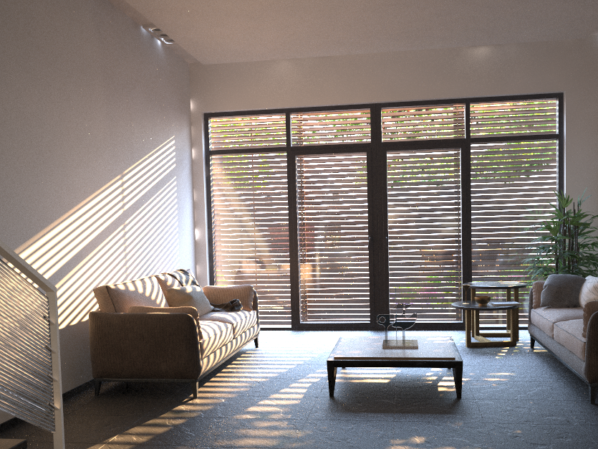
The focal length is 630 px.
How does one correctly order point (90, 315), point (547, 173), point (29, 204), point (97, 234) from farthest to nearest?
point (547, 173) > point (97, 234) > point (90, 315) > point (29, 204)

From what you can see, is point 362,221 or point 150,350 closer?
point 150,350

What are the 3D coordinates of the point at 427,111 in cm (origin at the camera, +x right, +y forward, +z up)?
(164, 818, 143)

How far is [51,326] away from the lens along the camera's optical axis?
324cm

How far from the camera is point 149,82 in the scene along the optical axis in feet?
23.4

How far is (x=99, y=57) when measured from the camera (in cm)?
599

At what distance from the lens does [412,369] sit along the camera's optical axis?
5811mm

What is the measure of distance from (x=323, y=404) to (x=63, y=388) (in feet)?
6.94

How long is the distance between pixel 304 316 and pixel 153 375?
359 cm

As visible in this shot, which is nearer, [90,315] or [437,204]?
[90,315]

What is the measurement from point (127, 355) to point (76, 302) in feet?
2.27

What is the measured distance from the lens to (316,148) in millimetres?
8338

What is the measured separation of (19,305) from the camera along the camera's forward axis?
2.96 metres

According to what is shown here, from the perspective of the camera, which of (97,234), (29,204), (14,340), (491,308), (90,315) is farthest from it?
(491,308)

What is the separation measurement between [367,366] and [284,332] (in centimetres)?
341

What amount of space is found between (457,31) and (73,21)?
3.95 m

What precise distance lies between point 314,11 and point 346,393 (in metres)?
3.64

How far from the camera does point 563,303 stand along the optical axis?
613 centimetres

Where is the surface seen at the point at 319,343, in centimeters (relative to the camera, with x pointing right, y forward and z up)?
(24, 729, -139)

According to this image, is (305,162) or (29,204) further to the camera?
(305,162)

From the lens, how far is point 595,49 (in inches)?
303

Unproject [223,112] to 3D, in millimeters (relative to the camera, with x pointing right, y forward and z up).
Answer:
(-994, 8529, 1467)

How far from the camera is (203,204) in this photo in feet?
27.8
